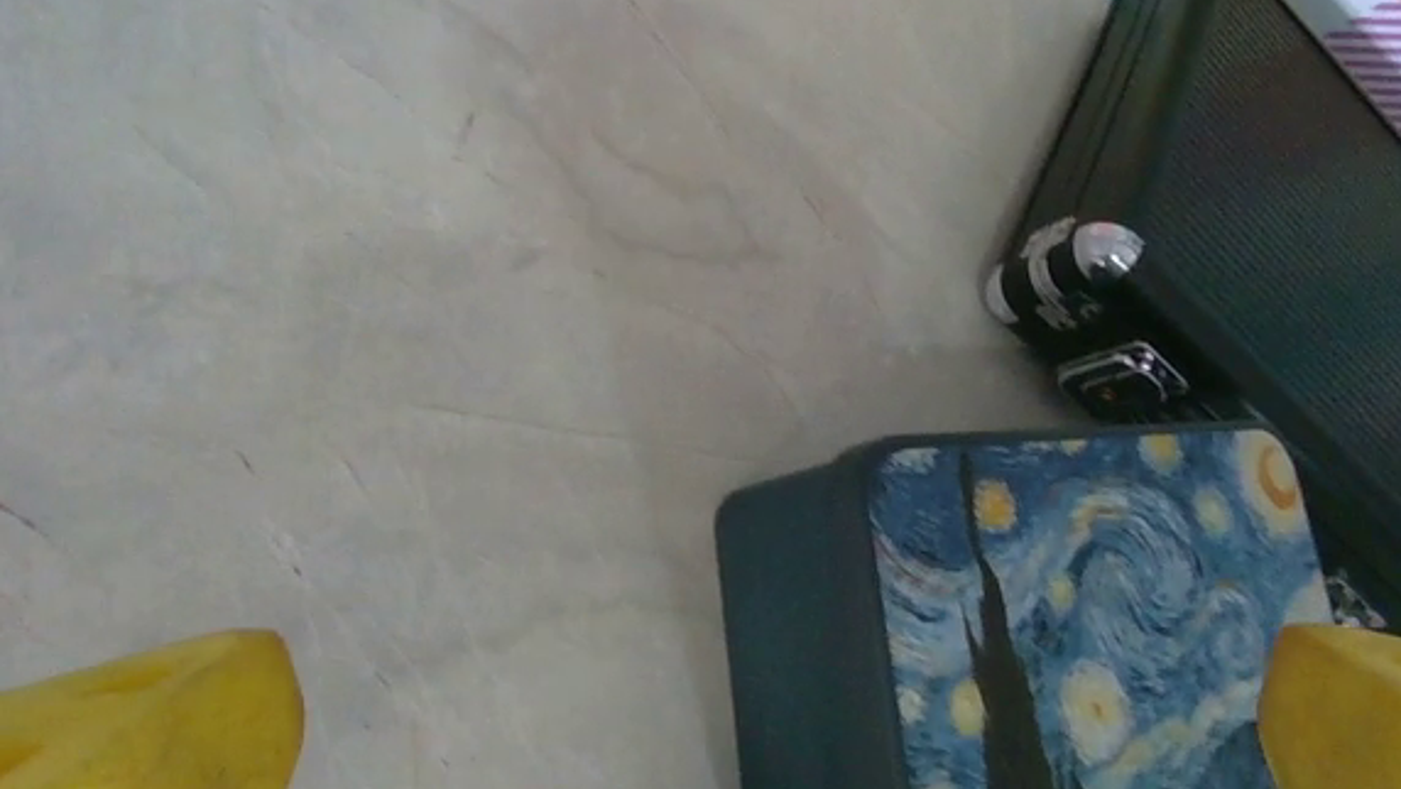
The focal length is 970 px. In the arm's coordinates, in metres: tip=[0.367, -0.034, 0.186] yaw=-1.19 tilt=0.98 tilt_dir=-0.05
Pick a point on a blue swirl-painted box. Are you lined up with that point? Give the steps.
Blue swirl-painted box: at (998, 638)
Where the gripper would land, going straight down: (395, 708)
Gap right in the picture ~ 0.116 m
Gap up in the picture ~ 0.014 m
Picture right, in the arm's axes = (cos(yaw), sin(yaw)) = (cos(-1.19), sin(-1.19)) = (0.372, -0.928)
Picture up, in the arm's axes = (-sin(yaw), cos(yaw)) = (0.928, 0.372)
Move = gap right * picture right + gap up * picture up = 0.116 * (0.372, -0.928) + 0.014 * (0.928, 0.372) = (0.056, -0.102) m
Goal = tip + move = (0.367, -0.034) + (0.056, -0.102) = (0.423, -0.136) m
Distance to move = sqrt(0.056**2 + (-0.102)**2) = 0.116 m
Lined up (within 0.02 m)? 0.116 >= 0.02, so no
